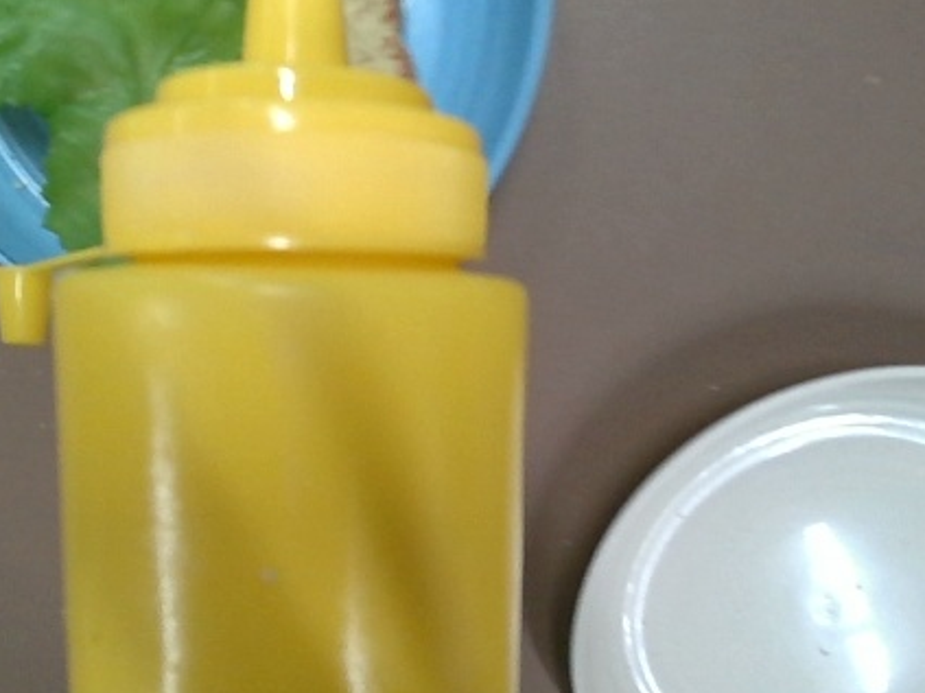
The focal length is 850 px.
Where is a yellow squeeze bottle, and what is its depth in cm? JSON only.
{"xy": [285, 606], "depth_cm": 7.6}
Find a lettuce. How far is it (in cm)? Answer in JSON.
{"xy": [57, 38], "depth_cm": 22.1}
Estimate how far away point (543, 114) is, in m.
0.26
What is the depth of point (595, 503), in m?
0.31
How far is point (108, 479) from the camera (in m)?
0.08
